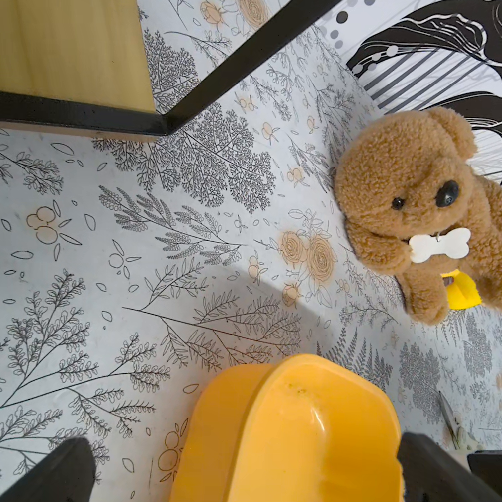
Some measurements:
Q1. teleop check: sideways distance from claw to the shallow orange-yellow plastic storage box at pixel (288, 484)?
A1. 3.6 cm right

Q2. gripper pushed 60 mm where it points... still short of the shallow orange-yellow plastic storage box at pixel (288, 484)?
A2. yes

